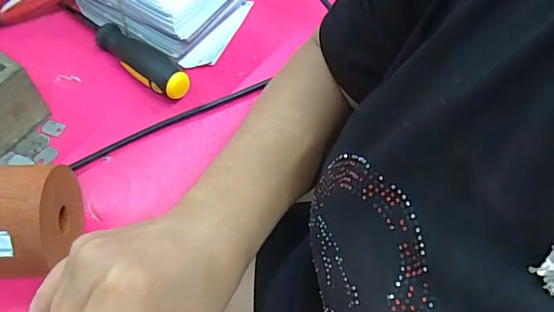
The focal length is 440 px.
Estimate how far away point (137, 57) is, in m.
0.41
